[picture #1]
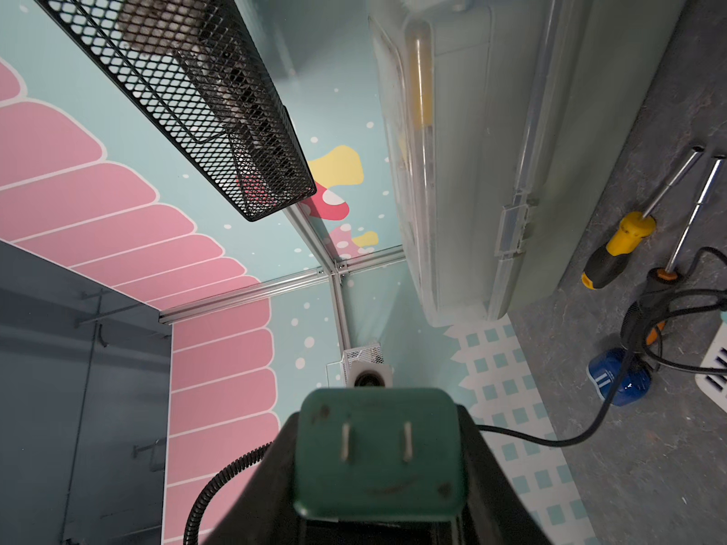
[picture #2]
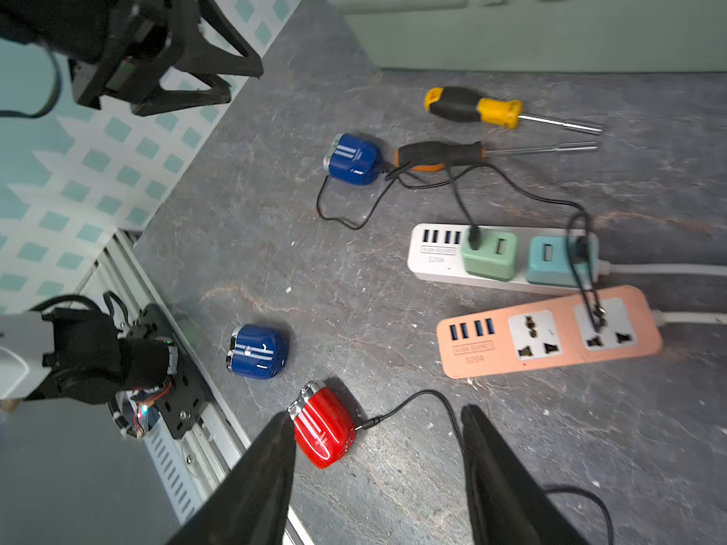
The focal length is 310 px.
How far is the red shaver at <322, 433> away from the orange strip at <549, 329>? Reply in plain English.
They're about 22.3 centimetres apart.

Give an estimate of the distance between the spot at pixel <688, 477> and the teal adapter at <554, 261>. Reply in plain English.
roughly 17.4 centimetres

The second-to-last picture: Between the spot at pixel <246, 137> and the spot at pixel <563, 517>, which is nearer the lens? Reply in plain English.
Pretty sure it's the spot at pixel <246, 137>.

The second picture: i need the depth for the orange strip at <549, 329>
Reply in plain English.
Estimated at 24.3 centimetres.

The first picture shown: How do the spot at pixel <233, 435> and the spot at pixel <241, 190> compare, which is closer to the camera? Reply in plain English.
The spot at pixel <241, 190> is closer to the camera.

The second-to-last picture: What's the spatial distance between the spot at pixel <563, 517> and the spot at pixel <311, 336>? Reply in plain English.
Straight line: 69.2 centimetres.

